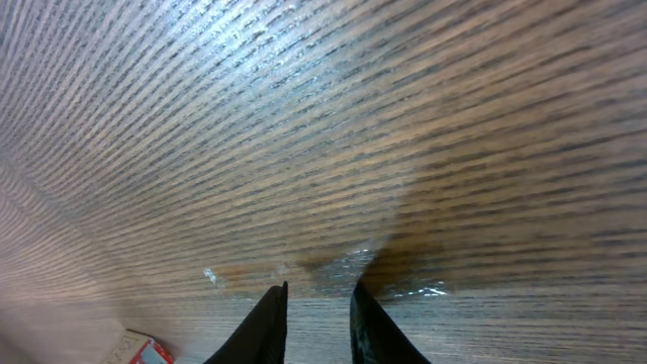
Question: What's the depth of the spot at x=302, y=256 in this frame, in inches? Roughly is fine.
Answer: Approx. 4in

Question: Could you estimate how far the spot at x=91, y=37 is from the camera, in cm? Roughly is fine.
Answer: Approx. 8cm

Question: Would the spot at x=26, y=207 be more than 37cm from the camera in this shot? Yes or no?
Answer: No

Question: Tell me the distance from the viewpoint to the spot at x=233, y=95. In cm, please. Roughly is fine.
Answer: Approx. 7cm

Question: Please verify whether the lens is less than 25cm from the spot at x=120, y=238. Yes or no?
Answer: Yes

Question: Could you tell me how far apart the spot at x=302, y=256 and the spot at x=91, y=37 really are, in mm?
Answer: Approx. 76mm

